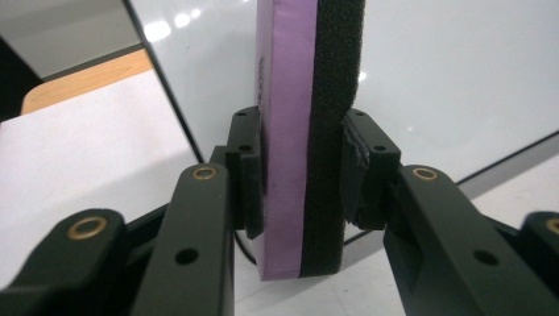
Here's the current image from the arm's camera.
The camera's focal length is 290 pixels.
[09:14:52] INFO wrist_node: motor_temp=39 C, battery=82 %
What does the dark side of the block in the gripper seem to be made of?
It seems to be made of a soft felt or foam material.

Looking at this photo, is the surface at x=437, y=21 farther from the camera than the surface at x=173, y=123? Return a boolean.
False

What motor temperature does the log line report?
39 C

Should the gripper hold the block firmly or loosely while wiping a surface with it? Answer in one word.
Firmly

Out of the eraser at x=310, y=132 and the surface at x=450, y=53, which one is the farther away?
The surface at x=450, y=53.

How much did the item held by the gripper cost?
Can't tell from the photo.

